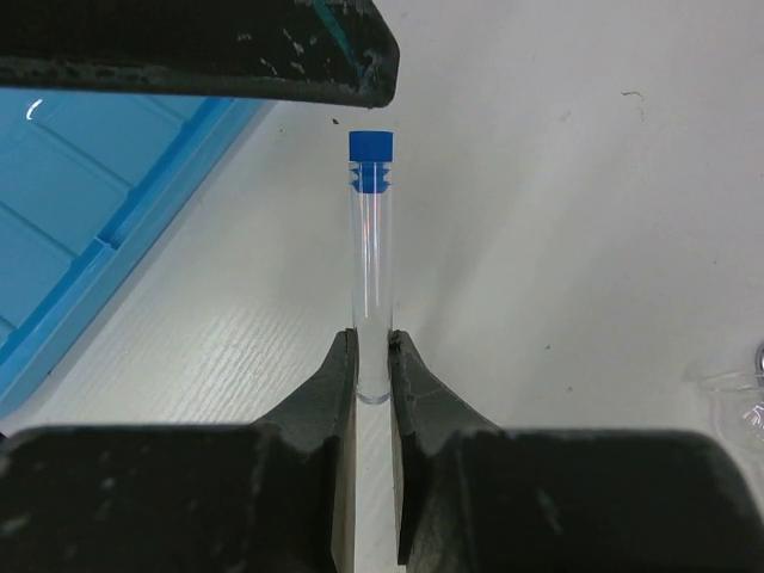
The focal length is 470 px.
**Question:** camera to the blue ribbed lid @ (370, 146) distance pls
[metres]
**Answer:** 0.129 m

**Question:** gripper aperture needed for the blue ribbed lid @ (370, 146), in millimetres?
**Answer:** 12 mm

